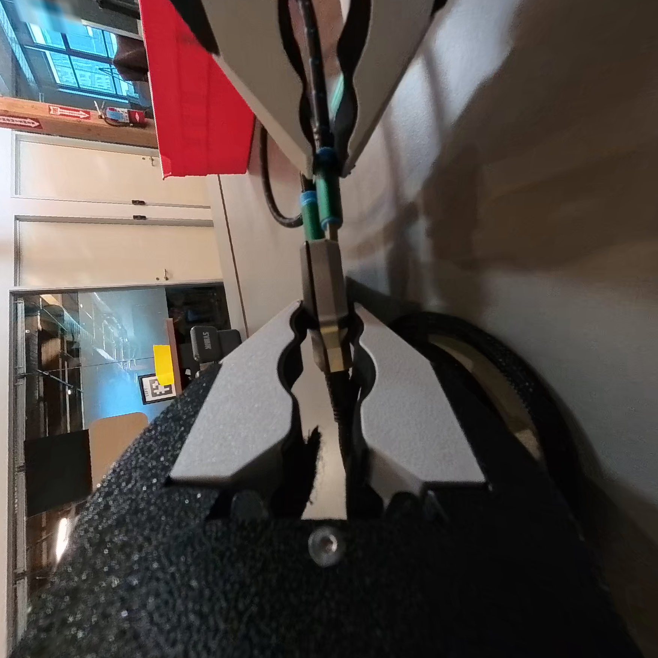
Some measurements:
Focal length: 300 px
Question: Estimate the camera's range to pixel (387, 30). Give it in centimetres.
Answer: Around 9.0 centimetres.

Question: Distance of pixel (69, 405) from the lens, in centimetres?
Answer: Around 317.1 centimetres.

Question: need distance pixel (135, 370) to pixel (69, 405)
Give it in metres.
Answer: Around 0.689 metres.

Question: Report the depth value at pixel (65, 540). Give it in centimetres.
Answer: Around 119.5 centimetres.

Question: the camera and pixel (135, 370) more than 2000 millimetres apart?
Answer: Yes.

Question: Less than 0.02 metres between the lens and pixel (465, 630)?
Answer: No.

